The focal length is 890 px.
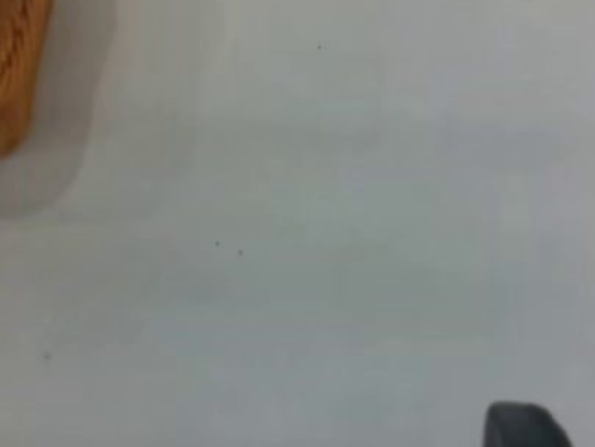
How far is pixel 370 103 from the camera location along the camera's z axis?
508 mm

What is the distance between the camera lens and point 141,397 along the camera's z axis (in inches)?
16.84

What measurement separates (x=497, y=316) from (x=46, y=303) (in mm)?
227

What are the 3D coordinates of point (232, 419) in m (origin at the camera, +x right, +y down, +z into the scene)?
(-0.031, 0.094, 0.423)

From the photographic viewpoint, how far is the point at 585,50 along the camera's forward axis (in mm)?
525

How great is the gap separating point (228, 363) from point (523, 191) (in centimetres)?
18.2

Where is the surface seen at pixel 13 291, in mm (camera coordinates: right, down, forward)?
(-145, 35, 453)

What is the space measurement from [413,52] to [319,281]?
6.14 inches

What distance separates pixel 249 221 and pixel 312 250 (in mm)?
38

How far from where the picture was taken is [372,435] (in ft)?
1.379

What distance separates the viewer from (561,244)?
18.39 inches

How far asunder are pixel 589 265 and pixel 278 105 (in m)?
0.187

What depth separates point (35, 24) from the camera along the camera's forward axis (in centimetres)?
42.2

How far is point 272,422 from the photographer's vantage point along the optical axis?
1.386 feet

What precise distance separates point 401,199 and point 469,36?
117 mm

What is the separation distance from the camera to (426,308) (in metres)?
0.450

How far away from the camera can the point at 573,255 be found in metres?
0.464

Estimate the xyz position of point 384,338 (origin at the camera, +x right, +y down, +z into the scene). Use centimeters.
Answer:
(4.3, 5.7, 44.3)
